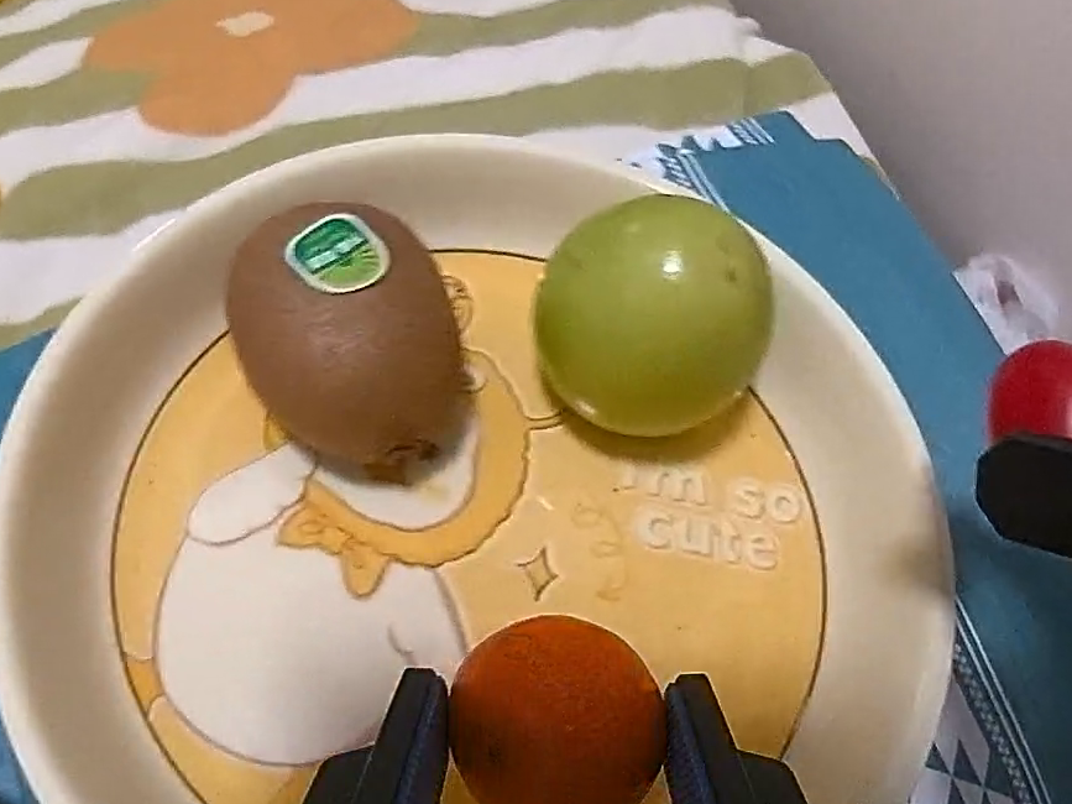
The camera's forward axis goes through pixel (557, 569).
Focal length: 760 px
With the camera at the origin and axes x right, y down, z forward, what are the coordinates of the brown kiwi in centimeters? -4.1, -2.9, 14.3
